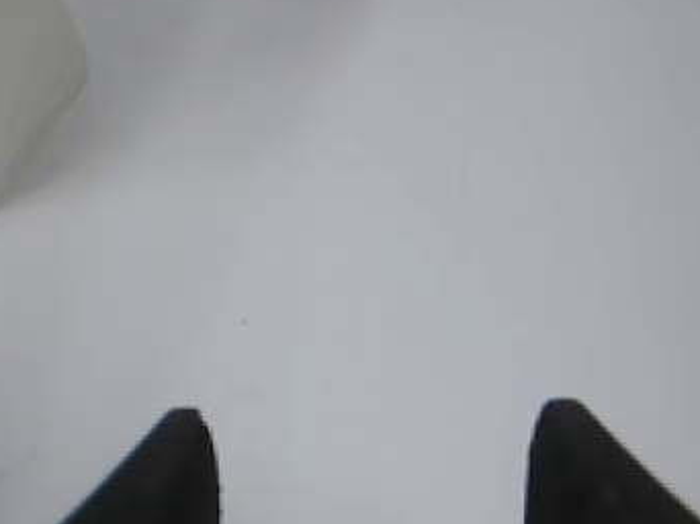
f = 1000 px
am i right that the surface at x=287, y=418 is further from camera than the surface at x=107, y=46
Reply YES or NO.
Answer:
NO
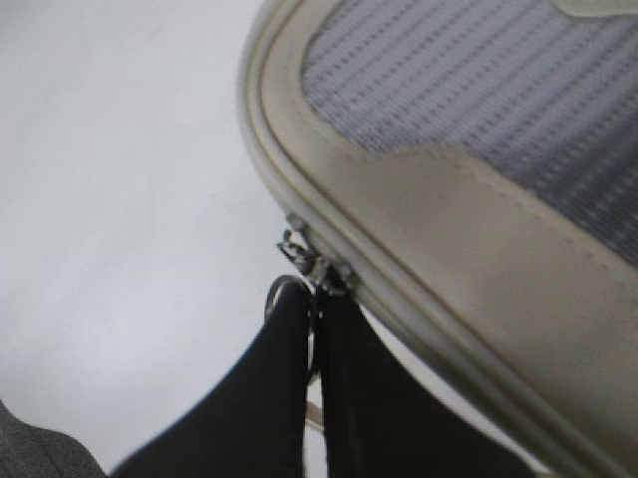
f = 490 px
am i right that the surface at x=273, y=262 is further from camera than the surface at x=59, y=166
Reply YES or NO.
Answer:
NO
